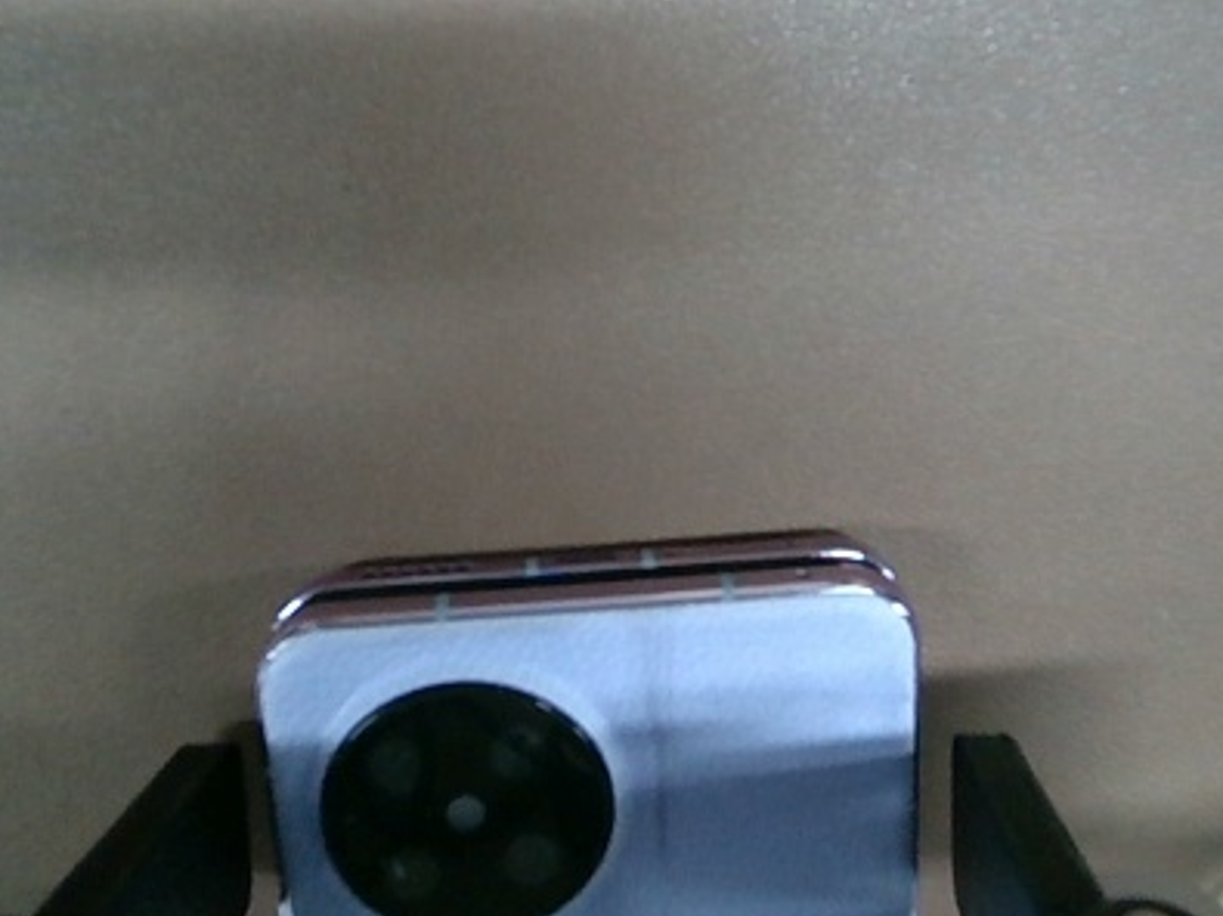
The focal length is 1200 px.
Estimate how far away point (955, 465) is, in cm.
14.4
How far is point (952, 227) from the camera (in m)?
0.138
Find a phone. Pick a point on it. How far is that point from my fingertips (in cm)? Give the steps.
Where the fingertips would meet: pixel (600, 759), depth ≈ 16.4 cm
Phone: pixel (592, 784), depth ≈ 13.4 cm
Forward = object depth − fingertip depth = 13.4 − 16.4 = -3.0 cm
Right of the fingertips ≈ 0.1 cm
Down from the fingertips ≈ -0.8 cm
Straight-line distance = √(forward² + right² + down²) = √((-3.0)² + 0.1² + (-0.8)²) = 3.1 cm
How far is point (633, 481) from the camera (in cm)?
14.1
